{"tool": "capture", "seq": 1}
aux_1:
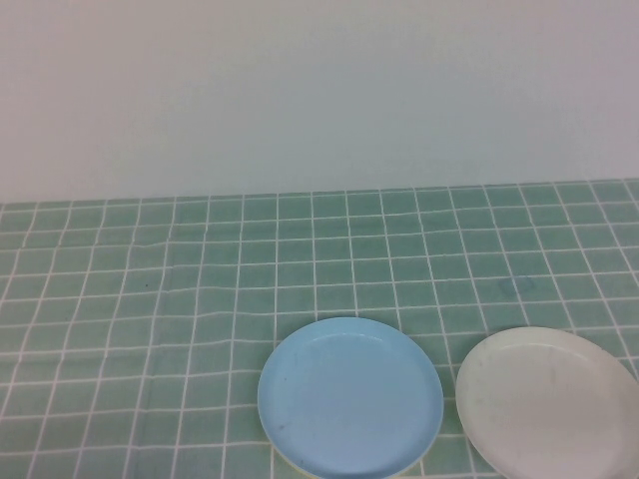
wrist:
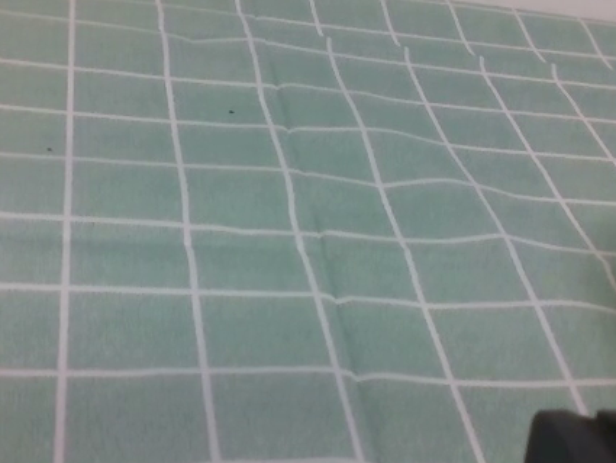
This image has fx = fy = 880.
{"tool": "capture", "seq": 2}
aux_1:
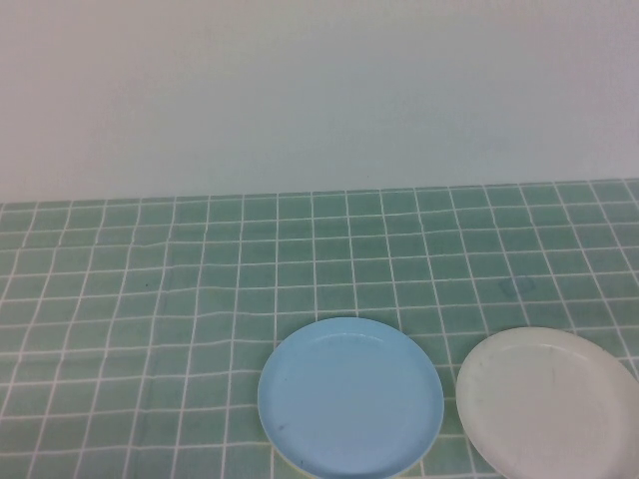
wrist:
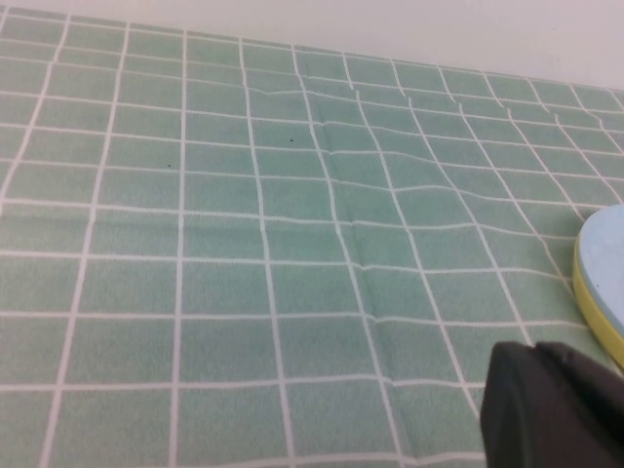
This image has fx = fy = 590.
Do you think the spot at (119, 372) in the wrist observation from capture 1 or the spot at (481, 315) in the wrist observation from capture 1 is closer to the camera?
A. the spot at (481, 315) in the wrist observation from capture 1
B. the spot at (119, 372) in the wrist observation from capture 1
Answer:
B. the spot at (119, 372) in the wrist observation from capture 1
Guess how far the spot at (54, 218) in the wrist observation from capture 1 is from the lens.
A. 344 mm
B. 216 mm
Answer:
A. 344 mm
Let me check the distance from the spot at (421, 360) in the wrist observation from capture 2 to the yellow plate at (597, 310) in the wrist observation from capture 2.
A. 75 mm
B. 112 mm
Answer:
B. 112 mm
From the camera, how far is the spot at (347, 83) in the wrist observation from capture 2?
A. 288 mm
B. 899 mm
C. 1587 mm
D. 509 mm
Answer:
D. 509 mm
